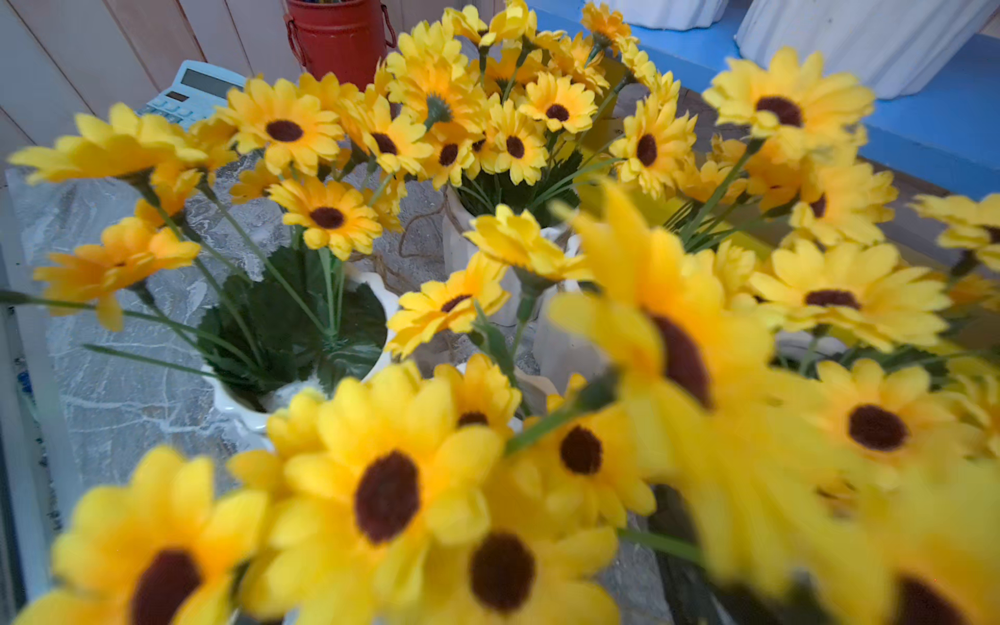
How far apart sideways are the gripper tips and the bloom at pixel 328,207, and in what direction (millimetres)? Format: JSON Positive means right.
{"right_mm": -61}

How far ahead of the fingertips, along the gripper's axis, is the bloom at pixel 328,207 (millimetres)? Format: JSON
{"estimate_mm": 77}

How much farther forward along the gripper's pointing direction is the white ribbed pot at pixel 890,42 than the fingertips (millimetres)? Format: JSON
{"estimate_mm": 131}

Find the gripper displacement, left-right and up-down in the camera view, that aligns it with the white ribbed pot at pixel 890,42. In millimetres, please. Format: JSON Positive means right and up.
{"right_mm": 185, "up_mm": 117}

